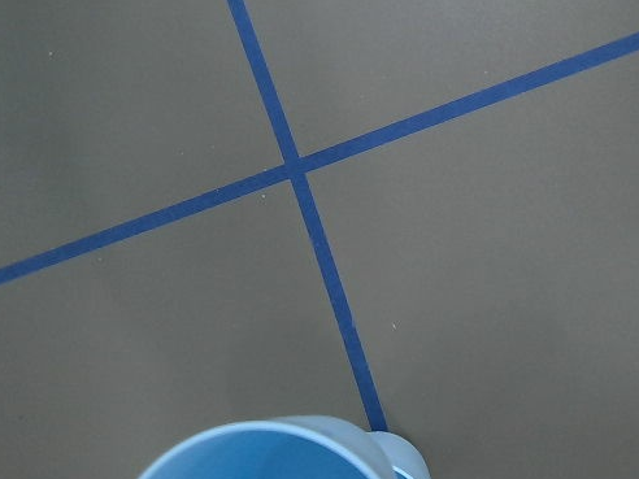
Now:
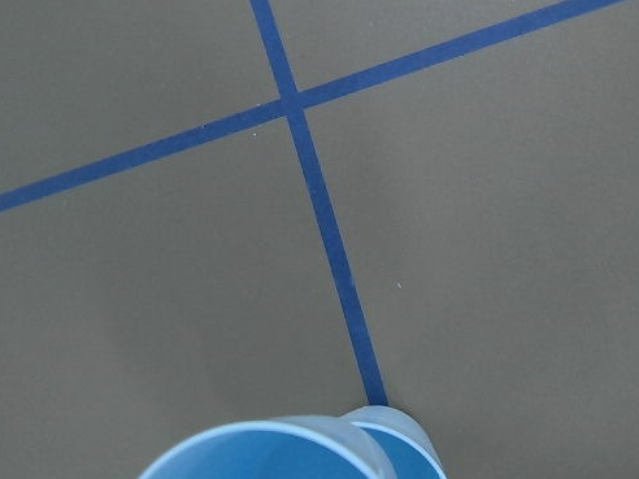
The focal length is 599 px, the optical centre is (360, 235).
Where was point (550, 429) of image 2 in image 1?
[528, 447]
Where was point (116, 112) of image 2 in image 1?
[140, 178]
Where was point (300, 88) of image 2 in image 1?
[302, 154]
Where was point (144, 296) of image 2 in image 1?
[172, 340]
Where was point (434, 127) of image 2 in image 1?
[420, 186]
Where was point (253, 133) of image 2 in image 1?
[262, 194]
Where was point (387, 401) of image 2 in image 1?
[387, 427]
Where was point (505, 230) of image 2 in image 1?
[485, 275]
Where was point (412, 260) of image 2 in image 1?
[405, 303]
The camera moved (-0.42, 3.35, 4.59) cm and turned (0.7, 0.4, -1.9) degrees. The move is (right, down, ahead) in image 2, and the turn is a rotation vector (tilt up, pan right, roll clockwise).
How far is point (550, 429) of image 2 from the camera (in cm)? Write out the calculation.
Same point in image 1: (528, 447)
Lens distortion: small
With the camera's turn undone = (528, 447) rotated by (-0.7, -0.4, 1.9) degrees = (517, 460)
Parallax in x = 517 − 550 = -33 px
Pixels from centre = 517 − 360 = 157 px
Depth = (focal length × move right − pixels from centre × move ahead) ÷ parallax = (599 × (-0.42) − 157 × 4.59) ÷ (-33) = (-251.58 − 720.63) ÷ (-33) = -972.21 ÷ (-33) = 29.5 cm
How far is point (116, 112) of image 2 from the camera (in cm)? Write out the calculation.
Same point in image 1: (140, 178)
Lens distortion: small
With the camera's turn undone = (140, 178) rotated by (-0.7, -0.4, 1.9) degrees = (137, 178)
Parallax in y = 178 − 112 = 66 px
Pixels from centre = 178 − 235 = -57 px
Depth = (focal length × move down − pixels from centre × move ahead) ÷ parallax = (599 × 3.35 − (-57) × 4.59) ÷ 66 = (2006.65 − (-261.63)) ÷ 66 = 2268.28 ÷ 66 = 34.4 cm
